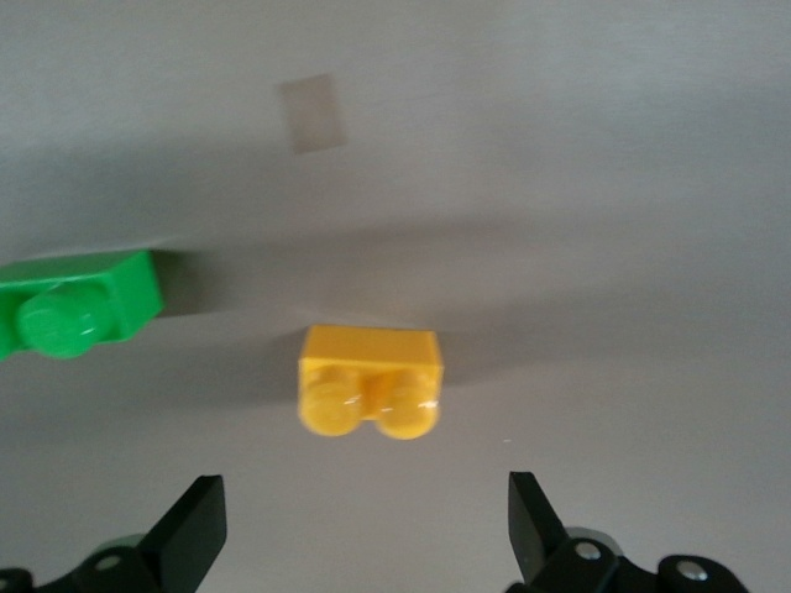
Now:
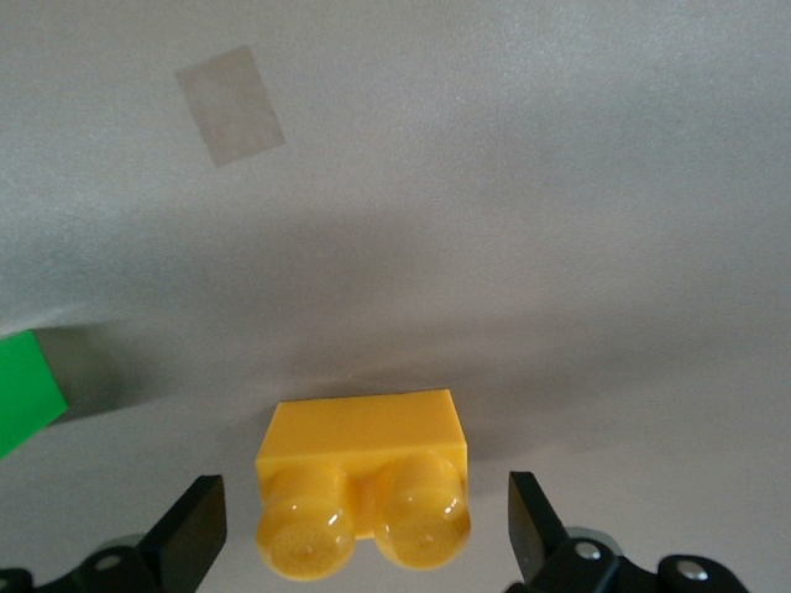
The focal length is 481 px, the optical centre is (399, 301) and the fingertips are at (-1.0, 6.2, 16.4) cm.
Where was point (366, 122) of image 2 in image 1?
[405, 133]
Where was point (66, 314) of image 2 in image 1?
[173, 241]
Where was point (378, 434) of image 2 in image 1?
[382, 353]
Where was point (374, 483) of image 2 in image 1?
[376, 383]
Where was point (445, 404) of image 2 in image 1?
[430, 340]
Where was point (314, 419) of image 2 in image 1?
[337, 338]
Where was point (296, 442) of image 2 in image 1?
[325, 351]
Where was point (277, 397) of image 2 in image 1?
[313, 320]
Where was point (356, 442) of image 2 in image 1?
[366, 356]
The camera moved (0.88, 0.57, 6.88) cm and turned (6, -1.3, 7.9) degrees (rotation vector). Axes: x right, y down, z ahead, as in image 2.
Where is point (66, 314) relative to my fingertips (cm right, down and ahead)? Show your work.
In image 1: (173, 241)
Lens distortion: small
Corrected for the turn = (173, 241) rotated by (-6, 1.3, -7.9) degrees = (185, 322)
Shift in x = 185 - 66 = 119 px
Pixels from centre = 185 - 399 = -214 px
Depth = (focal length · move right - pixels from centre · move ahead) / shift = (481 · 0.88 - (-214) · 6.88) / 119 = (423.28 - (-1472.32)) / 119 = 1895.6 / 119 = 15.9 cm
Right of the camera ≈ -11.2 cm
Down from the camera ≈ 0.4 cm
Offset = (right, down, depth) - fingertips = (-11.2, 0.4, 15.9) - (-1.0, 6.2, 16.4) = (-10.2, -5.8, -0.5) cm
Between the fingers? no
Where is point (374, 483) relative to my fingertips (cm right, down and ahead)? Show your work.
In image 1: (376, 383)
Lens distortion: small
Corrected for the turn = (376, 383) rotated by (-6, 1.3, -7.9) degrees = (402, 437)
Shift in y = 437 - 483 = -46 px
Pixels from centre = 437 - 301 = 136 px
Depth = (focal length · move down - pixels from centre · move ahead) / shift = (481 · 0.57 - 136 · 6.88) / (-46) = (274.17 - 935.68) / (-46) = -661.51 / (-46) = 14.4 cm
Right of the camera = (x - centre x) · depth / focal length = (374 - 399) · 14.4 / 481 = -0.7 cm
Down from the camera = (y - centre y) · depth / focal length = (483 - 301) · 14.4 / 481 = 5.4 cm
Offset = (right, down, depth) - fingertips = (-0.7, 5.4, 14.4) - (-1.0, 6.2, 16.4) = (0.3, -0.8, -2.0) cm
Between the fingers? yes
